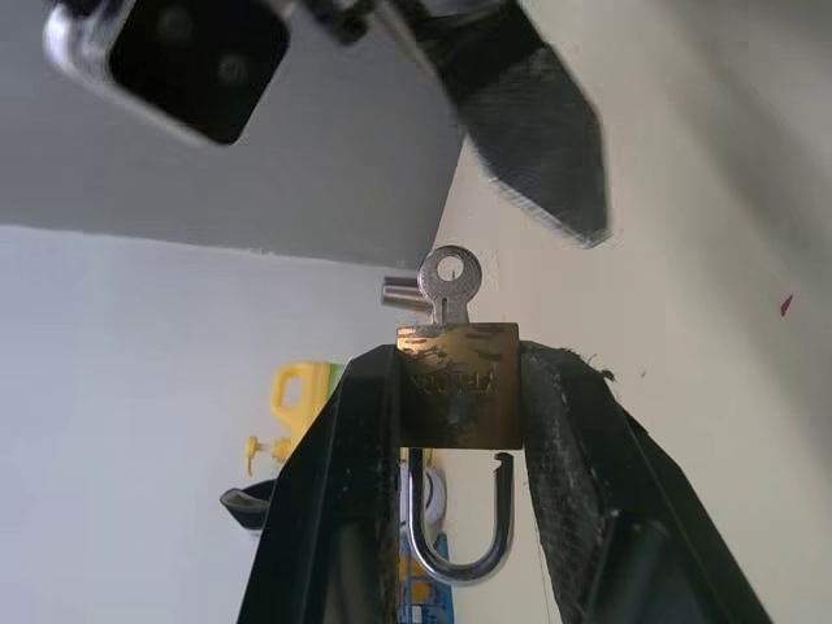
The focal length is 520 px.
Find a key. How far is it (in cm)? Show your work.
Pixel: (445, 290)
Edges: (417, 284), (481, 284)
Apparent size = 481 - 417 = 64 px
Real size ≈ 1.4 cm
Distance from the camera = focal length × real size / apparent size = 520 × 1.4 / 64 = 11.4 cm
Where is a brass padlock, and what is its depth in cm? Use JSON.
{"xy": [458, 385], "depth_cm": 9.4}
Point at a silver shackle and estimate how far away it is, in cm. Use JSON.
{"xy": [503, 510], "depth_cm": 10.4}
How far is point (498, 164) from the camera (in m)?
0.111
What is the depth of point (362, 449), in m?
0.068
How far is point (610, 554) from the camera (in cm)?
6.1
